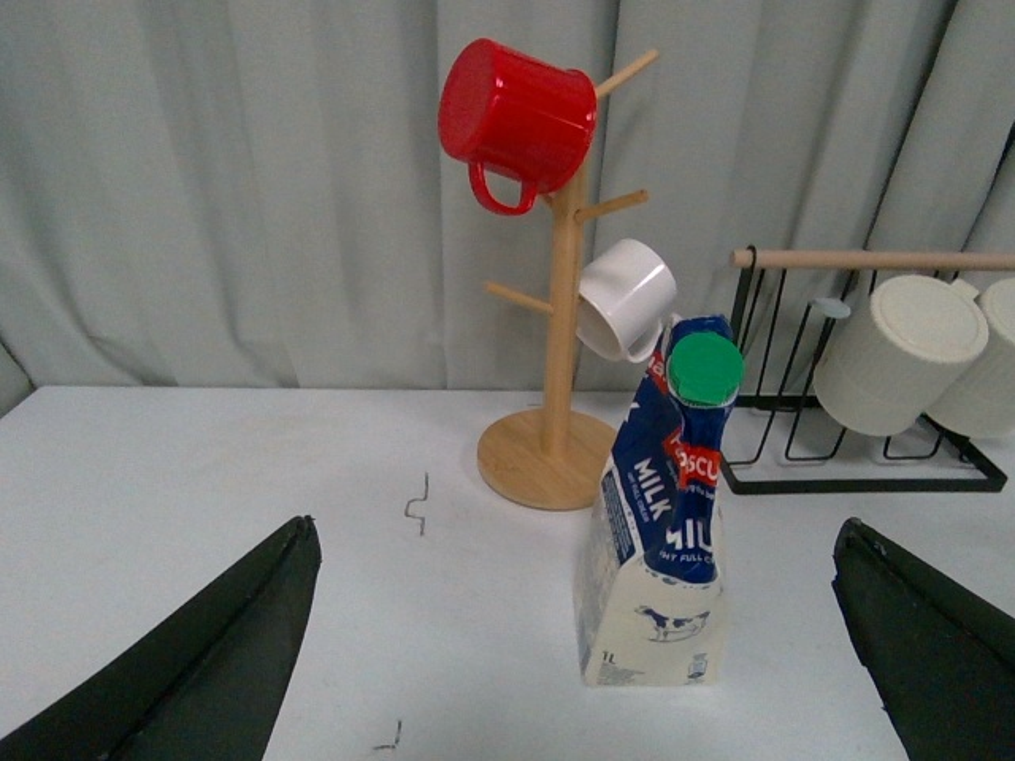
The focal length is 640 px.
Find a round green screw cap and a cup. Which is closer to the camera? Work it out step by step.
Round green screw cap: at (706, 363), depth ≈ 26.7 cm
Cup: at (516, 114), depth ≈ 34.6 cm
Comparison: 26.7 < 34.6
Closer to the camera: round green screw cap
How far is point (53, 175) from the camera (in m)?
0.49
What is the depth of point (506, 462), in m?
0.51
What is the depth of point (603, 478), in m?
0.36
